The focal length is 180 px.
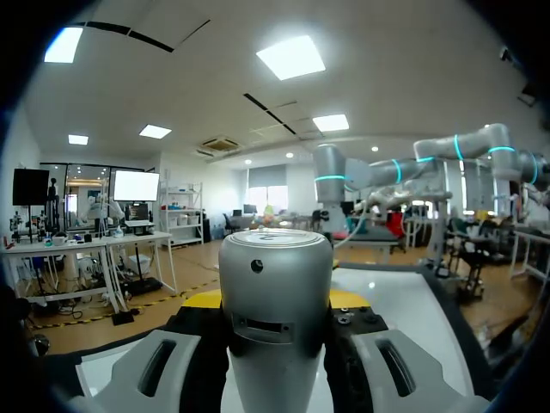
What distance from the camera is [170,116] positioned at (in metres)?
2.452

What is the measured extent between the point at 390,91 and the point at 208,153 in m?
4.641

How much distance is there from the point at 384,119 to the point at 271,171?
11.968 feet

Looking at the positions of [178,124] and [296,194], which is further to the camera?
[296,194]

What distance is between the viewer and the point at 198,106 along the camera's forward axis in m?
2.329

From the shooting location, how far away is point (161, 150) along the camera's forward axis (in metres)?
3.917

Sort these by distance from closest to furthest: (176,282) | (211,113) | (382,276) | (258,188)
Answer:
1. (382,276)
2. (176,282)
3. (211,113)
4. (258,188)

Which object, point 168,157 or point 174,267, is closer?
point 174,267

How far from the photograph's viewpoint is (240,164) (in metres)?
5.585

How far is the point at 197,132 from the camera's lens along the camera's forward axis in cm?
332.9

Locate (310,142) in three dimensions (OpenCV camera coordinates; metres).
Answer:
(0.737, -1.652, 4.014)

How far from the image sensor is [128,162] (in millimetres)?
3861

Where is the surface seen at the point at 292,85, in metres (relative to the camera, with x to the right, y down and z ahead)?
(0.179, -1.699, 2.001)

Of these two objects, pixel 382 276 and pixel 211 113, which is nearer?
pixel 382 276

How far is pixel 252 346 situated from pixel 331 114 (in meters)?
3.350

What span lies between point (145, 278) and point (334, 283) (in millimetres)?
2658

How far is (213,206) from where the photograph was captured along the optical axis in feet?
17.902

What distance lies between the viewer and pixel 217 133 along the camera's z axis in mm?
3518

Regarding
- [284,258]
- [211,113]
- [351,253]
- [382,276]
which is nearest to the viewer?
[284,258]

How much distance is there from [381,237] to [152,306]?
8.086 ft

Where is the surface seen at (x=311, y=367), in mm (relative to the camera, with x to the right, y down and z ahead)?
(18, 85, 71)

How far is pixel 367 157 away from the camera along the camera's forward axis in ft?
15.182

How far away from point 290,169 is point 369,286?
497.4 centimetres
